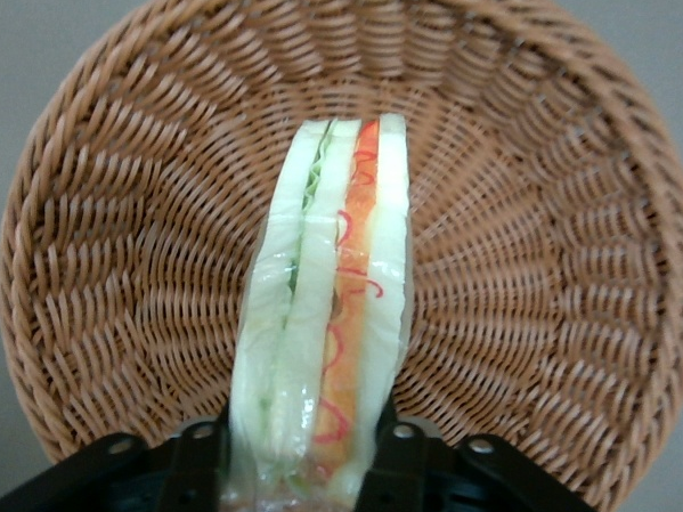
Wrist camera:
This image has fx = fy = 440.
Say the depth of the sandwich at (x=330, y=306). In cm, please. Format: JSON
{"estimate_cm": 13.8}
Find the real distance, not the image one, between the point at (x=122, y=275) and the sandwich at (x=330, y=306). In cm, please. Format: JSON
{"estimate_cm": 13.9}
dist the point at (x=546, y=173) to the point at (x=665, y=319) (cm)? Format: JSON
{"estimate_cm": 7.9}
